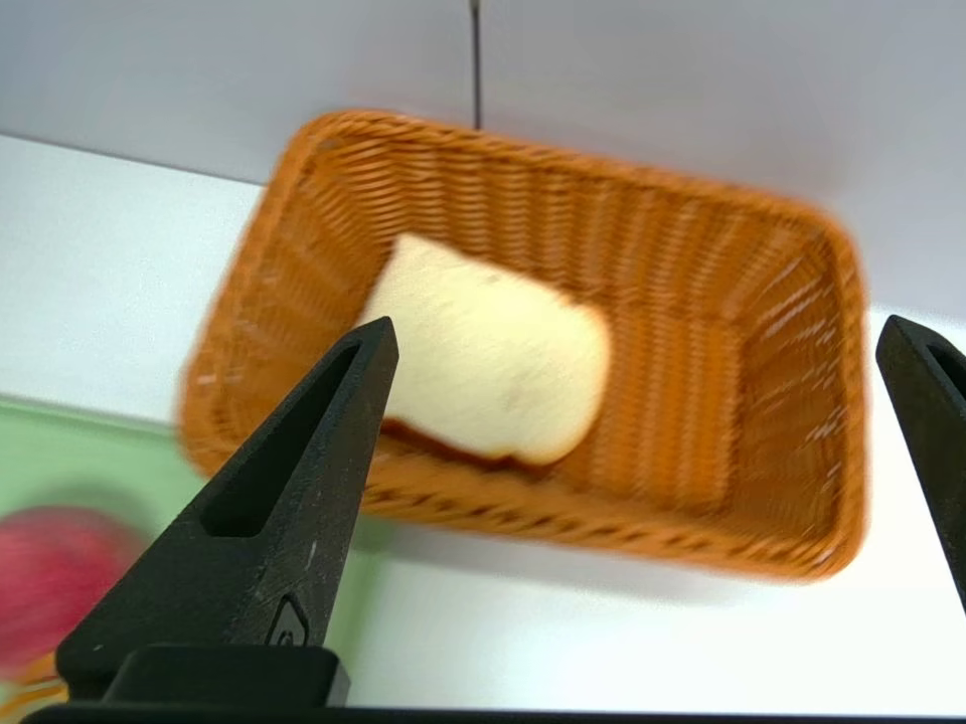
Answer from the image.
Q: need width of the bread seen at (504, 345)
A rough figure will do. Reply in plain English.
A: The breadth of the bread seen at (504, 345) is about 5 inches.
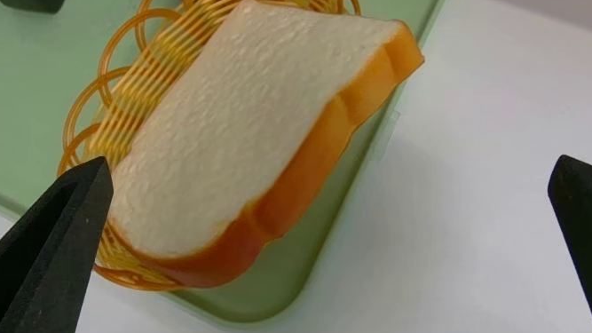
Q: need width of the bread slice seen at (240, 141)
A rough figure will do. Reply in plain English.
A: The breadth of the bread slice seen at (240, 141) is about 5 inches.
